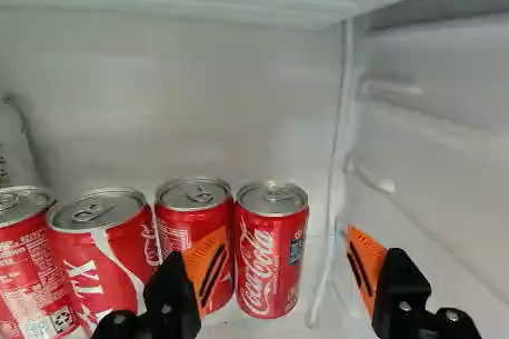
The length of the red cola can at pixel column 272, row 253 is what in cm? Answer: approx. 11.3cm
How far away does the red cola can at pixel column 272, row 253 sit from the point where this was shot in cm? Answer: approx. 19.0cm
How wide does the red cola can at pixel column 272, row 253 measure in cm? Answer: approx. 5.1cm
